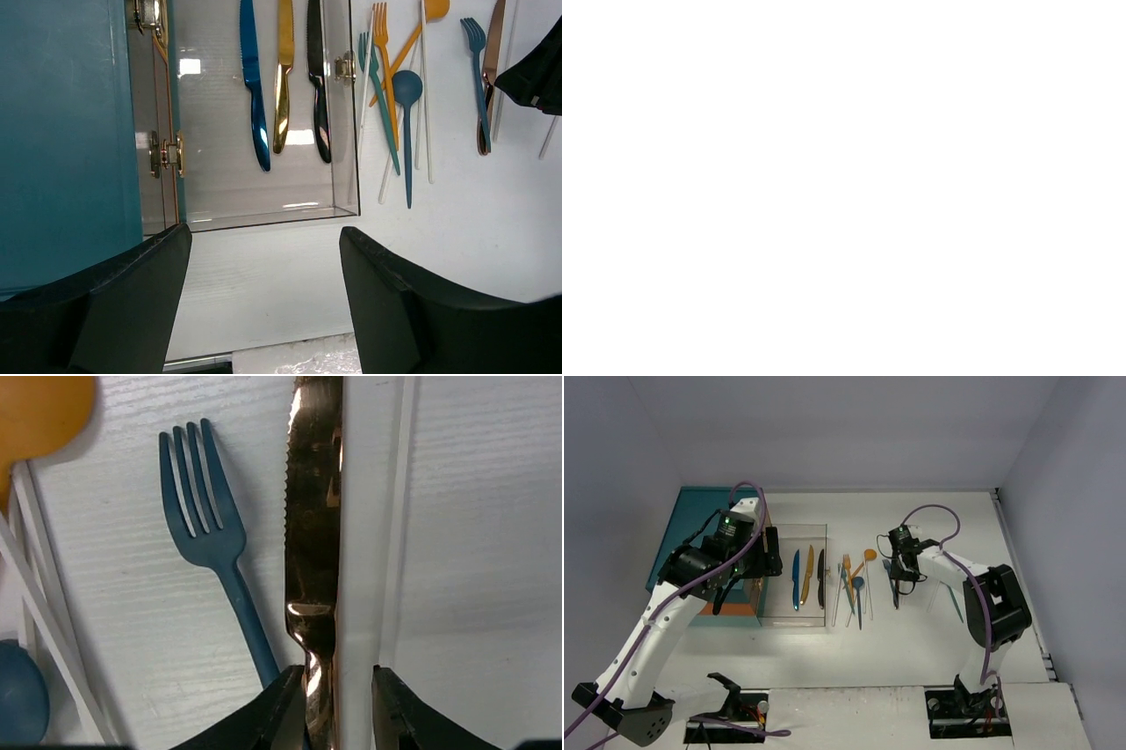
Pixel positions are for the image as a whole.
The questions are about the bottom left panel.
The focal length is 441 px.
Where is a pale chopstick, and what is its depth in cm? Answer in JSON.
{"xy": [396, 538], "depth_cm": 15.5}
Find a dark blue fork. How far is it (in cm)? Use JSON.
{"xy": [214, 538], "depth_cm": 14.1}
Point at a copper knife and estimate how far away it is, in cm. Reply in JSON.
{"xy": [315, 550], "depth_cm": 15.4}
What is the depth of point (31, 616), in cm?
16.8
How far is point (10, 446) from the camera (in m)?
0.139
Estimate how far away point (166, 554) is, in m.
0.158
